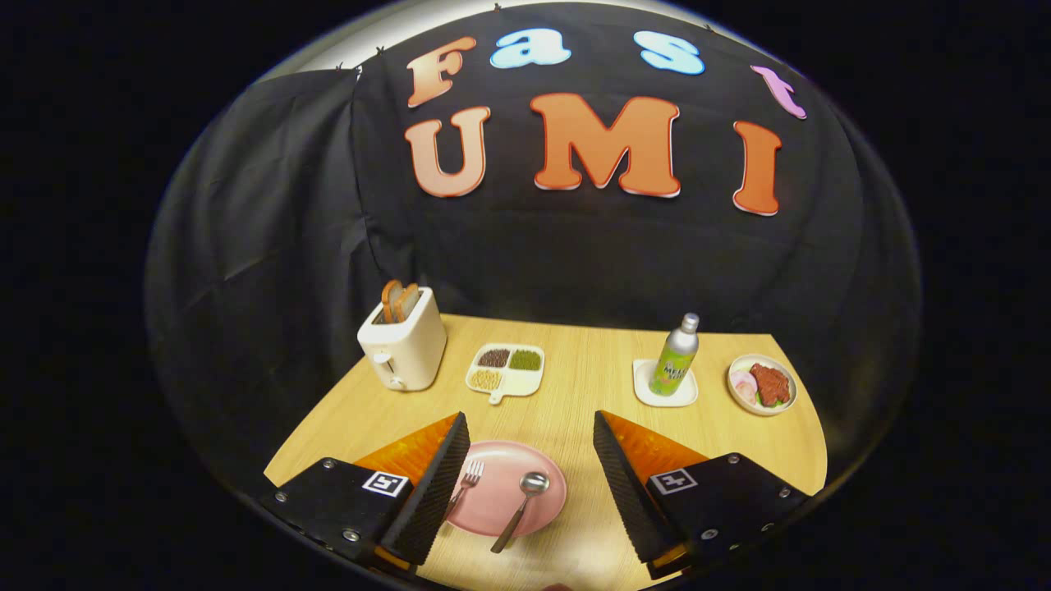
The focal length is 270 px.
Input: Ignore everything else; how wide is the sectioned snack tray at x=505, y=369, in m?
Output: 0.159m
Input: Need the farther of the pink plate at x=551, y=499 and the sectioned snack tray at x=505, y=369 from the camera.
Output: The sectioned snack tray
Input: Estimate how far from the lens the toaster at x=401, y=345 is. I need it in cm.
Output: 44.2cm
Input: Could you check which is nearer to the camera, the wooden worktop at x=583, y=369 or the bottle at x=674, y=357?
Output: The bottle
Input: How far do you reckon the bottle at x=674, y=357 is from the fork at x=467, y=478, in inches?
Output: 15.8in
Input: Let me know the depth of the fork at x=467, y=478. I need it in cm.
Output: 32.6cm
